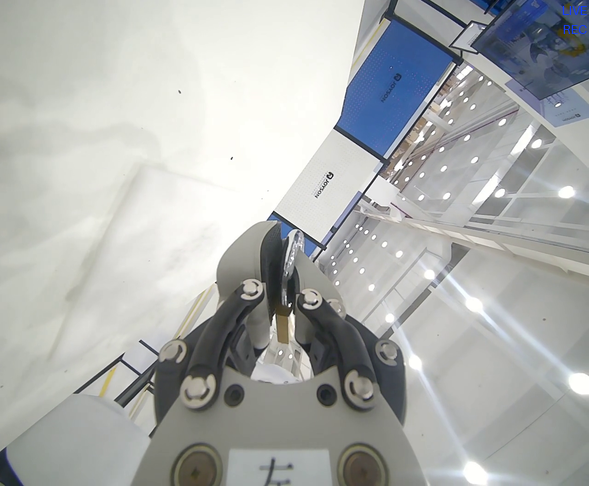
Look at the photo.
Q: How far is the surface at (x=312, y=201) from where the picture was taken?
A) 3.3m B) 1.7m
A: A
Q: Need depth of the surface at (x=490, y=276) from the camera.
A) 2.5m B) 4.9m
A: B
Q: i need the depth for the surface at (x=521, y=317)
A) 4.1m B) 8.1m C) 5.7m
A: A
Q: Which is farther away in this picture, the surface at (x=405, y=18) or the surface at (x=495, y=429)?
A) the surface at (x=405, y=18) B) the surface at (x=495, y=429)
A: B
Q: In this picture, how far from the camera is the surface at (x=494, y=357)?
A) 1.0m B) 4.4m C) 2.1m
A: B
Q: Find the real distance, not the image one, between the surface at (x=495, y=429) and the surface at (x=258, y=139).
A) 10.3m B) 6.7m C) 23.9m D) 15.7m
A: B
